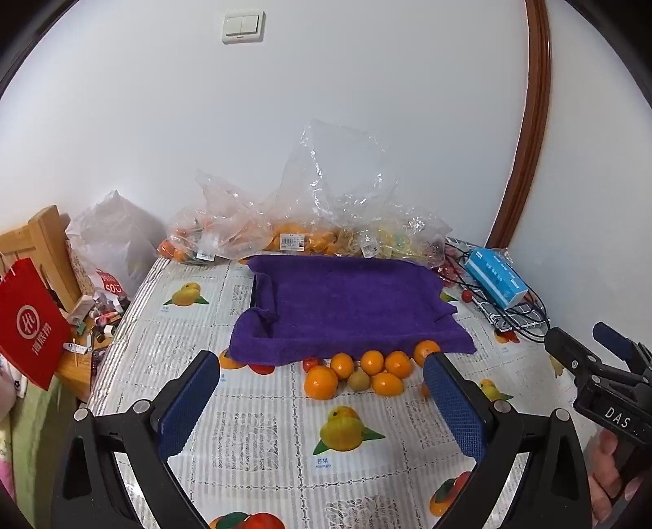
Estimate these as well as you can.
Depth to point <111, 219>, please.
40.5 cm

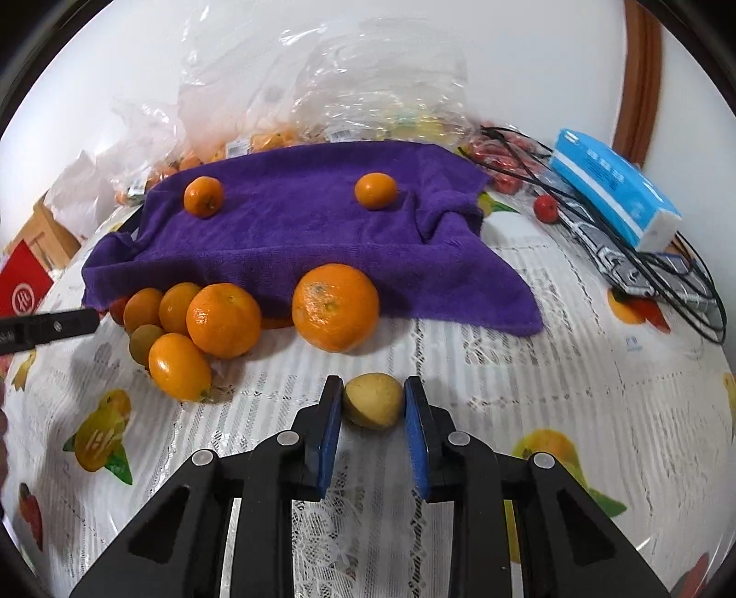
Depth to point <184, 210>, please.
26.5 cm

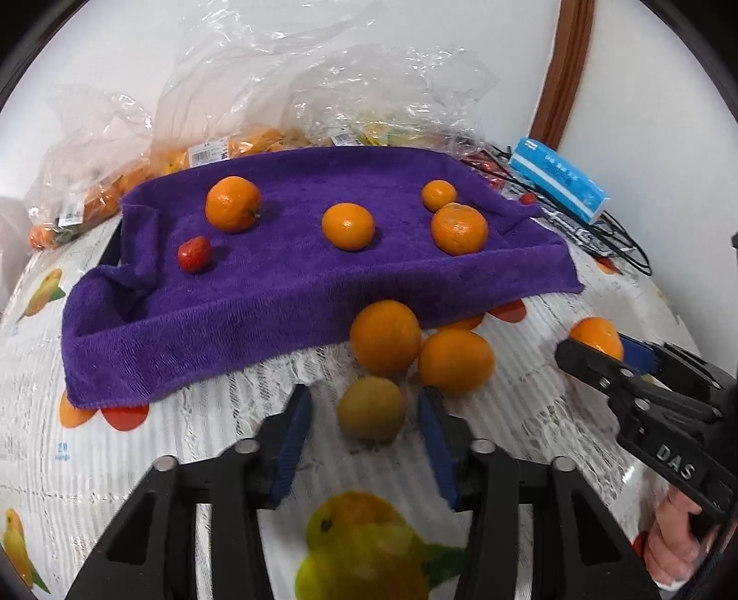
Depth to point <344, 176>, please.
26.9 cm

